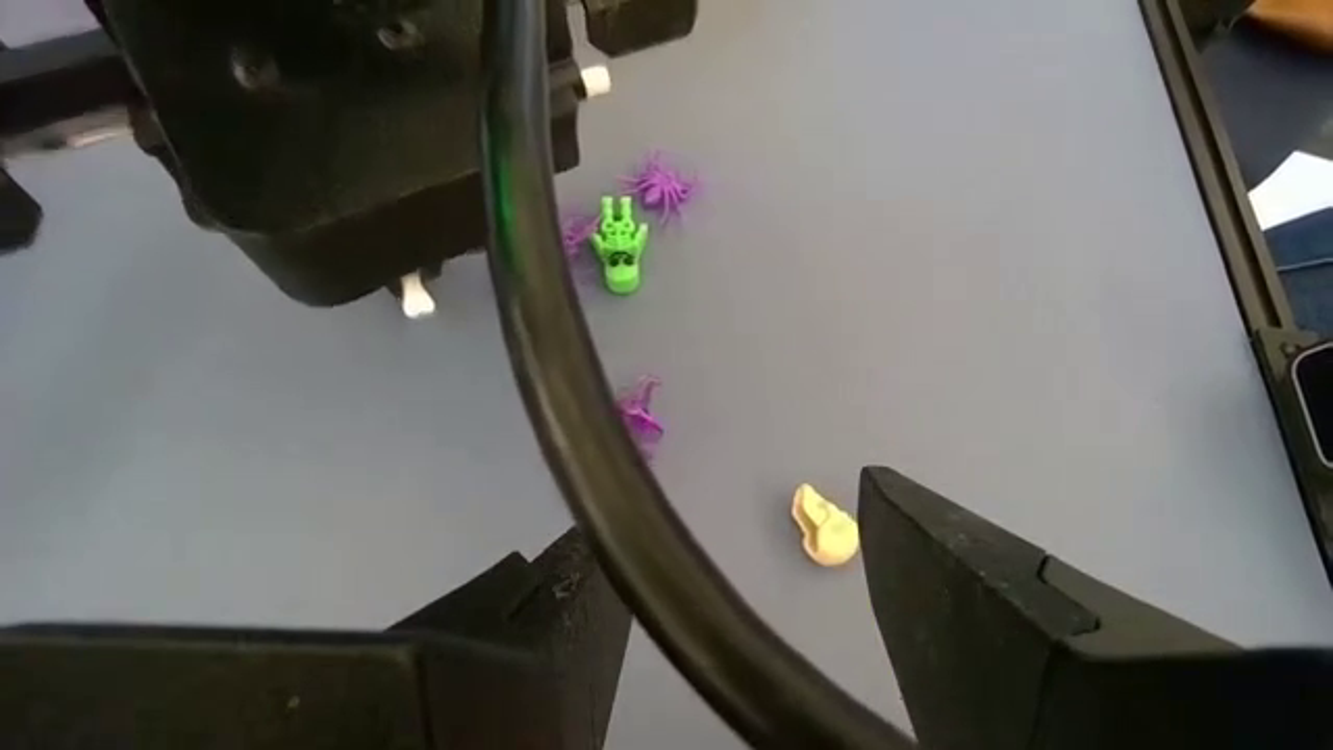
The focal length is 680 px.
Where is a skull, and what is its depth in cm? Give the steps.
Position in the image: (827, 528)
Edge pixels: (804, 553), (836, 507)
Apparent size = √((836 − 804)² + (553 − 507)²) = 56 px
Real size ≈ 1.7 cm
Depth = focal length × real size ÷ apparent size = 680 × 1.7 ÷ 56 = 20.6 cm
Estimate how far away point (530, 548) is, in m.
0.195
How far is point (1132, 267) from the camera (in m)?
0.260
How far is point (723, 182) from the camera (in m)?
0.255
